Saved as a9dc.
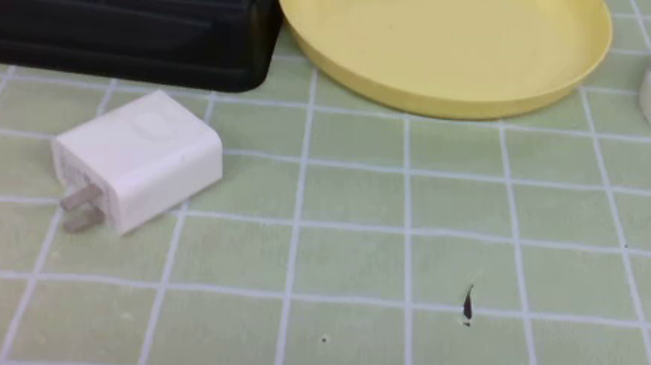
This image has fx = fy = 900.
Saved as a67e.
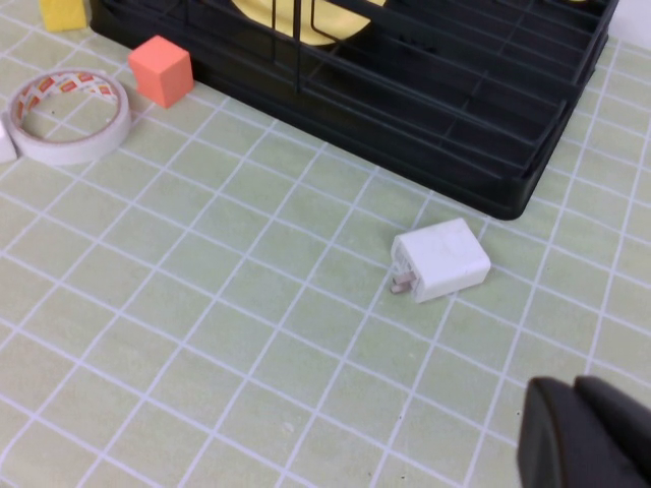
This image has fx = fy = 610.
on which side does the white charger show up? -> right
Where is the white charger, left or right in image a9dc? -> left
